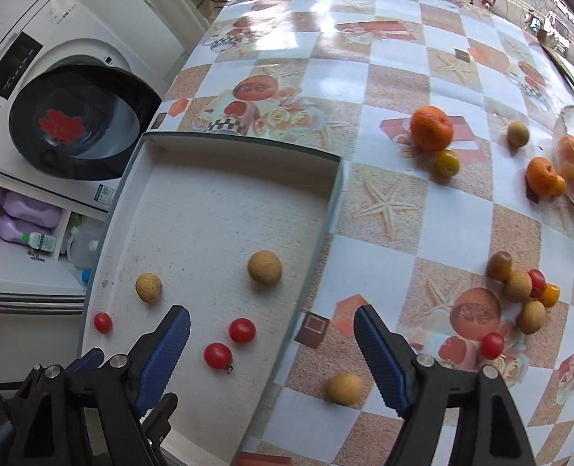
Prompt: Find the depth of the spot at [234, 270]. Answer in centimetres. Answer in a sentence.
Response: The depth of the spot at [234, 270] is 20.2 centimetres.

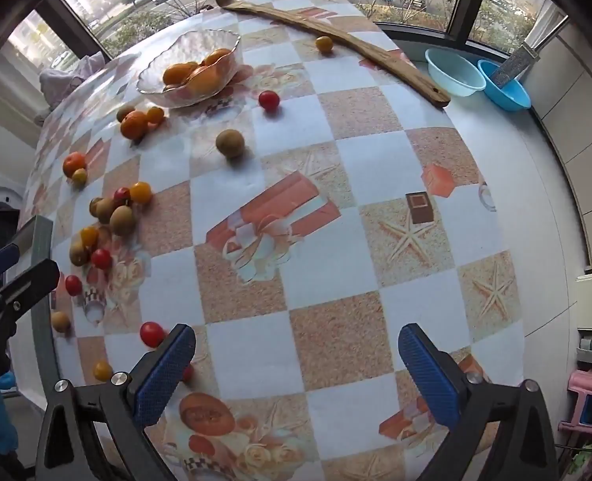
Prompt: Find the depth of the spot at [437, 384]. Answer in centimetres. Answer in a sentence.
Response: The depth of the spot at [437, 384] is 6.4 centimetres.

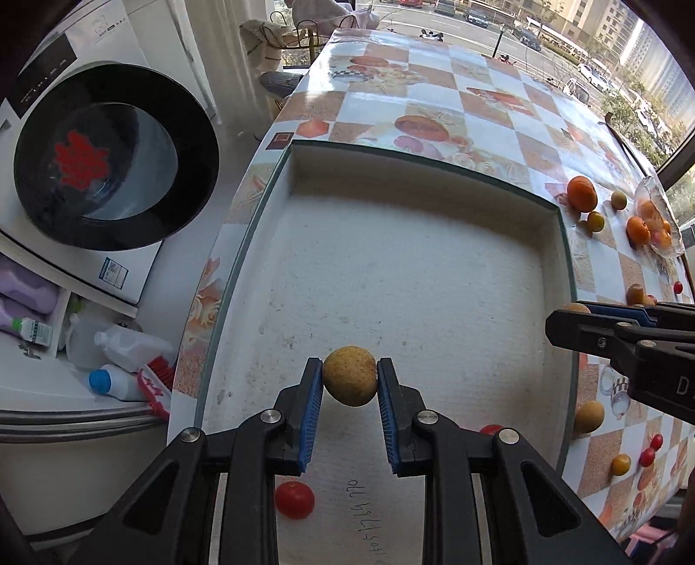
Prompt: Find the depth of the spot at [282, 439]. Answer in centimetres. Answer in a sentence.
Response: The depth of the spot at [282, 439] is 7.2 centimetres.

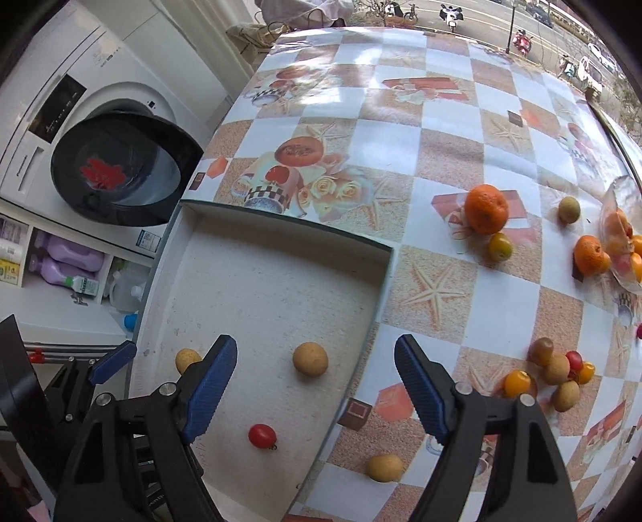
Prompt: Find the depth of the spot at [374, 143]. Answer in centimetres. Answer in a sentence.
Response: The depth of the spot at [374, 143] is 20.9 centimetres.

